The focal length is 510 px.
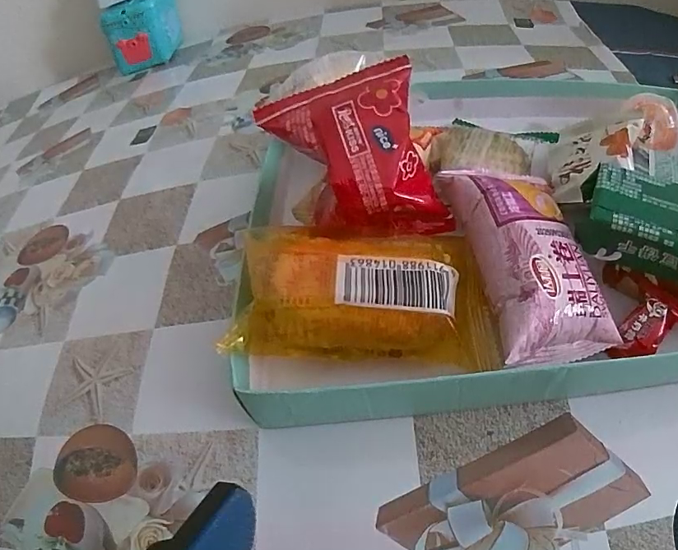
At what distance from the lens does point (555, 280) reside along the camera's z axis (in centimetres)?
18.5

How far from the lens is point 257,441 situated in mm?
207

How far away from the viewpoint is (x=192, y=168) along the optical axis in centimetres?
36.1

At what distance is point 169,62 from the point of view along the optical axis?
542 millimetres

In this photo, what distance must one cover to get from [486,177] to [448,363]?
0.09 meters

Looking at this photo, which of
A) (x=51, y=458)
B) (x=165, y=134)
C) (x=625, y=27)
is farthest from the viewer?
(x=625, y=27)

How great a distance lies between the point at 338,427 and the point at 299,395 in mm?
27

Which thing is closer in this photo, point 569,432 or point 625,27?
point 569,432

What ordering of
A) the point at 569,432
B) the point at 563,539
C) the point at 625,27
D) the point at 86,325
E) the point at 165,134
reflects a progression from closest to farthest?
the point at 563,539 < the point at 569,432 < the point at 86,325 < the point at 165,134 < the point at 625,27

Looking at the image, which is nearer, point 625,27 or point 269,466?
point 269,466

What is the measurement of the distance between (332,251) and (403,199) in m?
0.04

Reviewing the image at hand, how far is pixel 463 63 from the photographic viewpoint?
413 mm

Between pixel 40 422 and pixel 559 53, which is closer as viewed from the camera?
pixel 40 422

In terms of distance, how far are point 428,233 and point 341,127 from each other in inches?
2.41

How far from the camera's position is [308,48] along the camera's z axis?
1.585 feet

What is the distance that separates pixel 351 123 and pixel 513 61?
27.7 cm

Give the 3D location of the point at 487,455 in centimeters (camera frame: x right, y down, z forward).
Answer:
(5.7, 7.1, 18.3)

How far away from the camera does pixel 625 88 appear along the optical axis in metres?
0.32

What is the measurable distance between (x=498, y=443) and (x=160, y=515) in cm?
14.8

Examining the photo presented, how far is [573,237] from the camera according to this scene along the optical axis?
0.680ft

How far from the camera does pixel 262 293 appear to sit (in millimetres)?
200

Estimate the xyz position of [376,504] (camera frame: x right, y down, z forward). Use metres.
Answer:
(0.012, 0.087, 0.178)

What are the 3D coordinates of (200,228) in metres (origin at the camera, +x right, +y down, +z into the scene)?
(-0.088, -0.030, 0.311)
